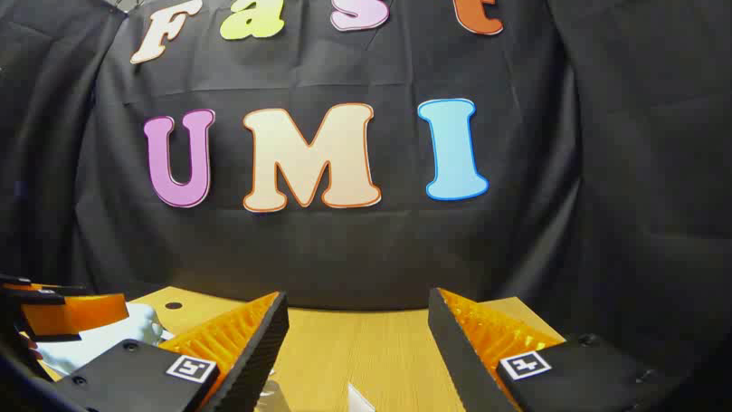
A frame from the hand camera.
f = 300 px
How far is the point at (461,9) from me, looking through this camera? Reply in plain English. Approximately 83.3cm.
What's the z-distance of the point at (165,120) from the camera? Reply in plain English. I'd estimate 79.2cm.
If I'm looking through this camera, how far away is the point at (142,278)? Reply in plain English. The depth is 82.6cm.
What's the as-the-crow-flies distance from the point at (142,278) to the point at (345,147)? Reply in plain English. Just about 93.5cm.
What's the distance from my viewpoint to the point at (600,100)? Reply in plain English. I'd estimate 70.5cm.
